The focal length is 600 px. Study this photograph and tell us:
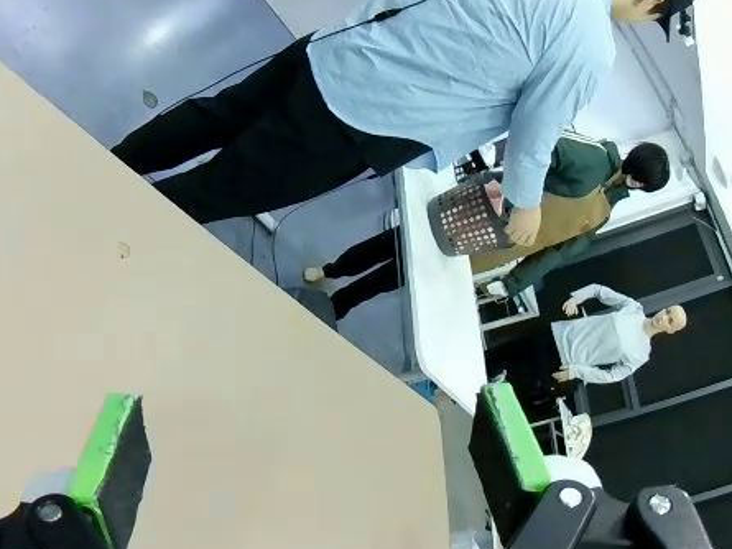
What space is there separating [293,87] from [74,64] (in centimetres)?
97.5

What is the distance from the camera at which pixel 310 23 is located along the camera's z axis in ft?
12.14

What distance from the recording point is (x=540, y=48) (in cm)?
104.9

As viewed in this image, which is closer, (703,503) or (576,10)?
(576,10)

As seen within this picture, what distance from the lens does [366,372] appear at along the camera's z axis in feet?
3.38

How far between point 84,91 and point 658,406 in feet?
15.29

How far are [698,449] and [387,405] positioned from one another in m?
4.18

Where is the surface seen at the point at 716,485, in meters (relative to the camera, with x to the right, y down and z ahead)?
(2.747, 1.662, 3.890)

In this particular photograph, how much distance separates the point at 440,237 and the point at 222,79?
137.5 centimetres

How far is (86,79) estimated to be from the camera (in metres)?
1.74

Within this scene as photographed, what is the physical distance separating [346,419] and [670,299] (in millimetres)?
4741

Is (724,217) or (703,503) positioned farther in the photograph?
(724,217)

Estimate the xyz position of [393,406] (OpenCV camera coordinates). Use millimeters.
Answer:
(55, 249, 1103)

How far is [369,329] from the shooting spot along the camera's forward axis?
3.16 m

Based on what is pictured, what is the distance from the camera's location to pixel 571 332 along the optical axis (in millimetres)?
3248

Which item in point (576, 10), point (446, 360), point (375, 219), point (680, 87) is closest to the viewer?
point (576, 10)

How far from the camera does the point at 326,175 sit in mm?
1277

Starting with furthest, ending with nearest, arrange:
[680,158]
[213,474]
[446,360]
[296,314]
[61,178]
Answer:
[680,158] → [446,360] → [296,314] → [213,474] → [61,178]

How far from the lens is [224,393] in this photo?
66.7 cm

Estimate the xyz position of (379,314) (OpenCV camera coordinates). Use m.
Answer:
(0.073, 0.221, 3.253)

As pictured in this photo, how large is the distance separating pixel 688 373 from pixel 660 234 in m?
1.35

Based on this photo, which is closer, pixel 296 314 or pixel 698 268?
pixel 296 314

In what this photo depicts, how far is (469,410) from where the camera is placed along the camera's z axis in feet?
5.31
